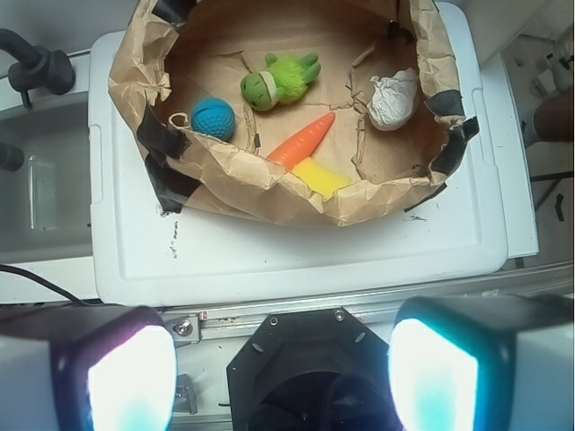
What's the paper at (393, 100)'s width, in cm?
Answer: 3.6 cm
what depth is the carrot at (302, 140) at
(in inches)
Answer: 11.5 in
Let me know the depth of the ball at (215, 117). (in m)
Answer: 0.270 m
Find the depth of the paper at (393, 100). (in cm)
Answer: 25.4 cm
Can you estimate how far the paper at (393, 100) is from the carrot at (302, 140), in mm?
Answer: 89 mm
